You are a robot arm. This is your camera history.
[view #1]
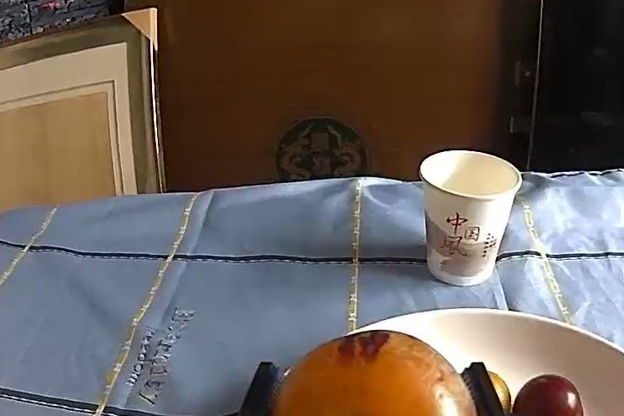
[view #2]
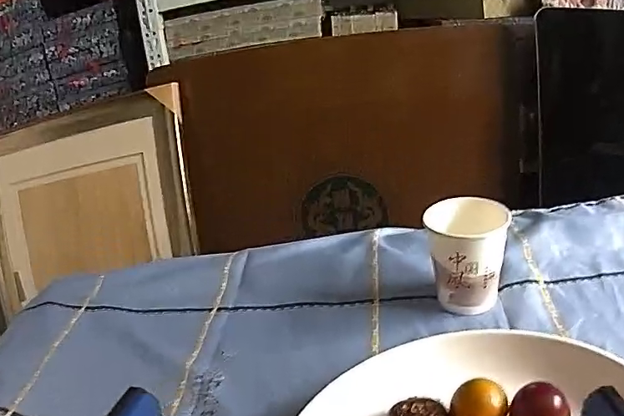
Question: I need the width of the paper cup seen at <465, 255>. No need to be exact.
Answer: approximately 61 mm

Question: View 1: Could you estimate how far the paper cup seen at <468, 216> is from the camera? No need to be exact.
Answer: approximately 348 mm

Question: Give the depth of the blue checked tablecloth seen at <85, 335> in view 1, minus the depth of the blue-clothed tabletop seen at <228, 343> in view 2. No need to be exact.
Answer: -103 mm

